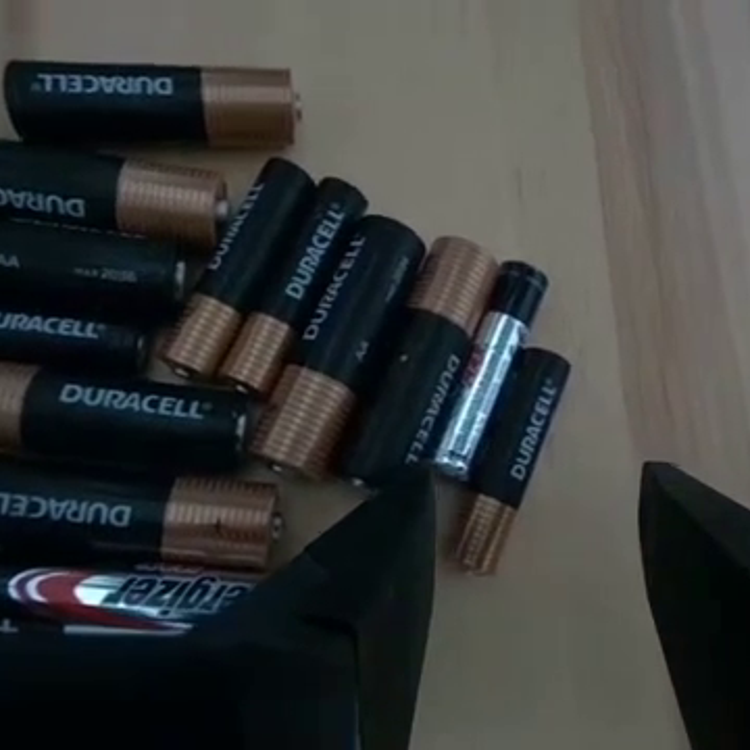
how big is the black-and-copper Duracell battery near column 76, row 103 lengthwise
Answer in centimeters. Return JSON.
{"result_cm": 5.0}
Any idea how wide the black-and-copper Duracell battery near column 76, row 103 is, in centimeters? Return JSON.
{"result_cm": 1.3}
